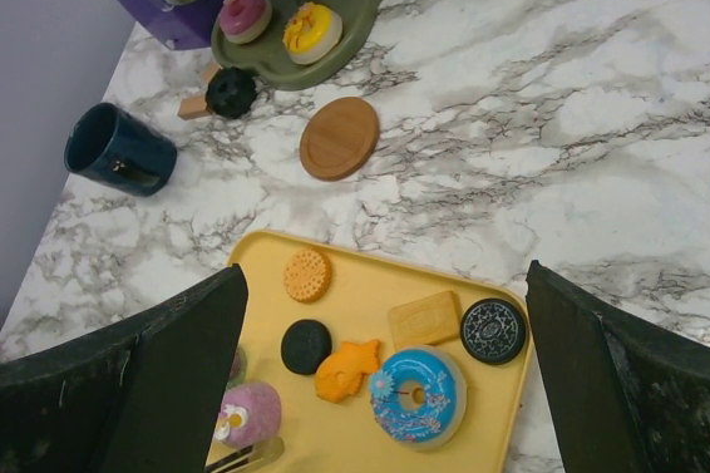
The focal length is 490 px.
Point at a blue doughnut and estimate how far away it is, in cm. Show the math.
Position in the image: (428, 424)
Endpoints: (385, 362), (454, 431)
Apparent size = sqrt((454 - 385)**2 + (431 - 362)**2) = 98 px
Real size ~ 6.5 cm
Depth = focal length * real size / apparent size = 490 * 6.5 / 98 = 32.5 cm
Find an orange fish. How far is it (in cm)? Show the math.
Position in the image: (341, 374)
Endpoints: (319, 397), (377, 340)
Apparent size = sqrt((377 - 319)**2 + (397 - 340)**2) = 81 px
Real size ~ 6.3 cm
Depth = focal length * real size / apparent size = 490 * 6.3 / 81 = 38.1 cm
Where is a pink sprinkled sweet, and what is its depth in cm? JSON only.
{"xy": [249, 419], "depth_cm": 38.9}
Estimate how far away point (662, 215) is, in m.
0.334
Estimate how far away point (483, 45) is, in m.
0.454
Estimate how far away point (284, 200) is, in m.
0.499
